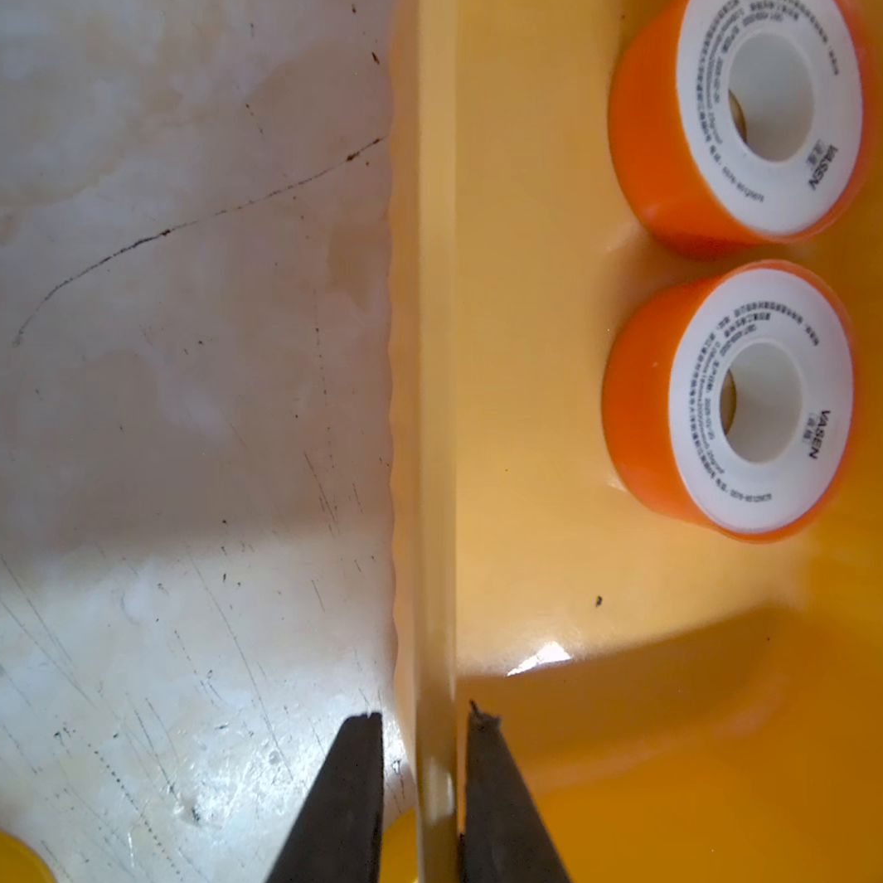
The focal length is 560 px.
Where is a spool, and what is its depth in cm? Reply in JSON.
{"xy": [772, 7], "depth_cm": 14.4}
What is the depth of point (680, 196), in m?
0.15
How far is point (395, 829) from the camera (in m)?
0.15
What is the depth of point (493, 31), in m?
0.14
